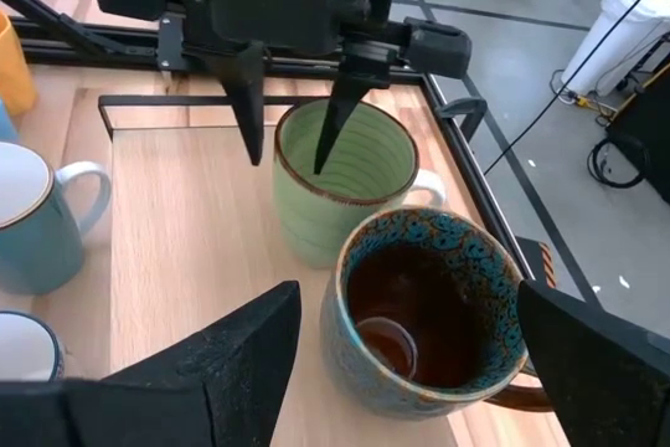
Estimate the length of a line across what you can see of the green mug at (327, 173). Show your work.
Physical size ≈ 9.9 cm
Opposite edges: (283, 226), (382, 110)
Size in the image = √((382 − 283)² + (226 − 110)²) = 153 px
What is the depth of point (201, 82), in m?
0.593
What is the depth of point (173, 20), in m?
0.620
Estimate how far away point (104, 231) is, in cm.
43.0
